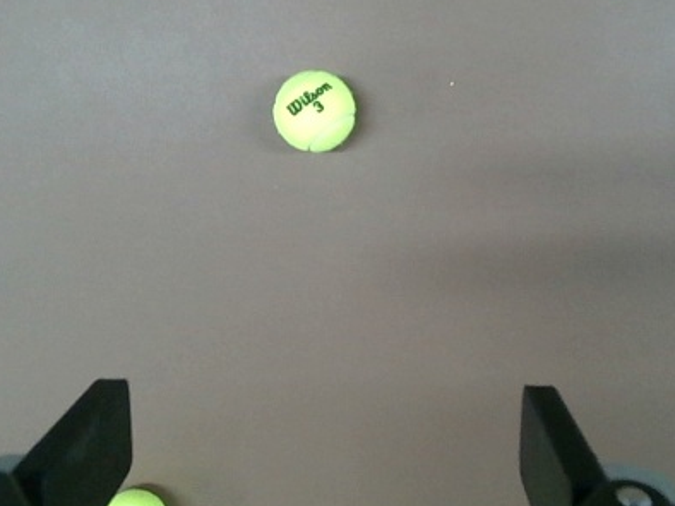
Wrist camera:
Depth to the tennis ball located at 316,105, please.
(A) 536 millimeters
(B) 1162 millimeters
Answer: (A) 536 millimeters
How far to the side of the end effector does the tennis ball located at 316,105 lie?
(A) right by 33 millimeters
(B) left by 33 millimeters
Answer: (B) left by 33 millimeters
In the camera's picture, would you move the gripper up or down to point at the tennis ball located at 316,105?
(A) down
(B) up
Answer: (B) up
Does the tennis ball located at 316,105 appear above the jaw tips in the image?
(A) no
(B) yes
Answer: (B) yes
